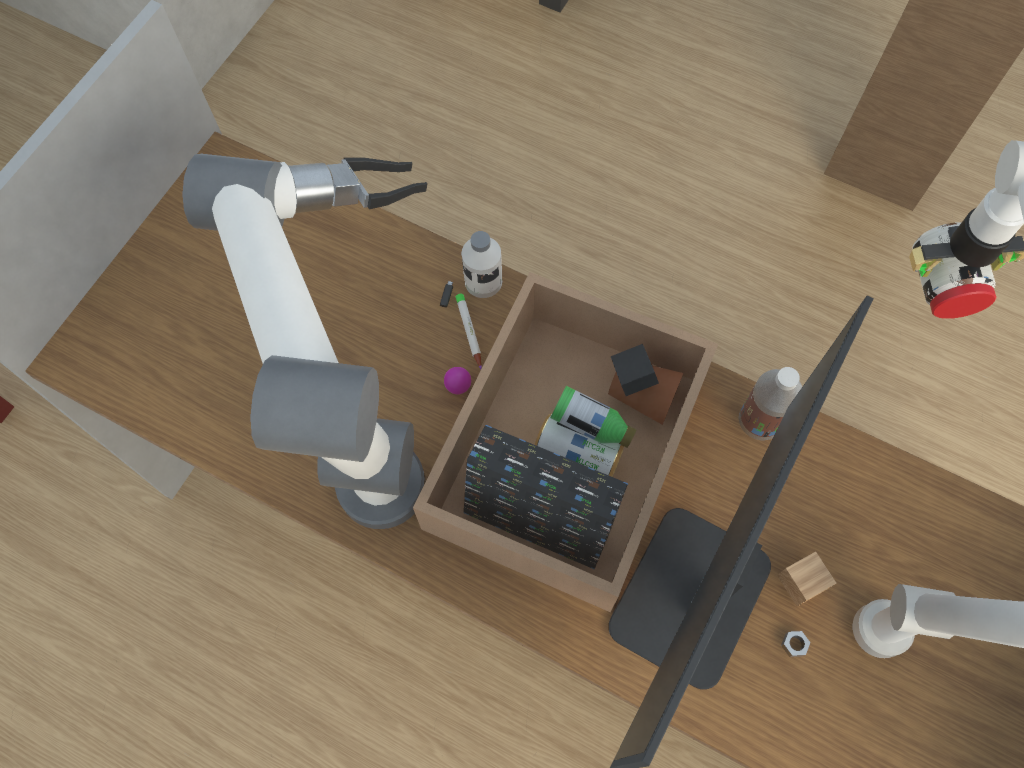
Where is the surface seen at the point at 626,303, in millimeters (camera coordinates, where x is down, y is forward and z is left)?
(-198, 2359, -282)

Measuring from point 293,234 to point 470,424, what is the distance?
0.49 m

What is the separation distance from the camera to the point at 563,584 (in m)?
1.33

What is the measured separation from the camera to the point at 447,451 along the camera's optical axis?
4.387ft

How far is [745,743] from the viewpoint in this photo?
51.12 inches

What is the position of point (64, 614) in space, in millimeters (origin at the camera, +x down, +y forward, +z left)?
(500, 2079, 971)

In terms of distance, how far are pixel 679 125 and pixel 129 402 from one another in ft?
5.44

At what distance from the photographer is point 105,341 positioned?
1.54 meters

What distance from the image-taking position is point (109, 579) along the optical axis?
2.11 metres

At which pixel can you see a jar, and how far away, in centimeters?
(955, 280), 122.6 centimeters

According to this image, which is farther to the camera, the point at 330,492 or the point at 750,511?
the point at 330,492

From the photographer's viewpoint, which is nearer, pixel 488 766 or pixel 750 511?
pixel 750 511

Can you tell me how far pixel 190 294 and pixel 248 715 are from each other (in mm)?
938

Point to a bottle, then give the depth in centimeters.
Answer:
(592, 418), 135.9 centimeters

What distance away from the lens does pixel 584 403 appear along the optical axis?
4.475ft

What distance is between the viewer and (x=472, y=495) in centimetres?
135.2

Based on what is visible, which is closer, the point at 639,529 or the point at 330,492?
the point at 639,529

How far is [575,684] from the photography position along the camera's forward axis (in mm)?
2013

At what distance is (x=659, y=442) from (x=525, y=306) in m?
0.29
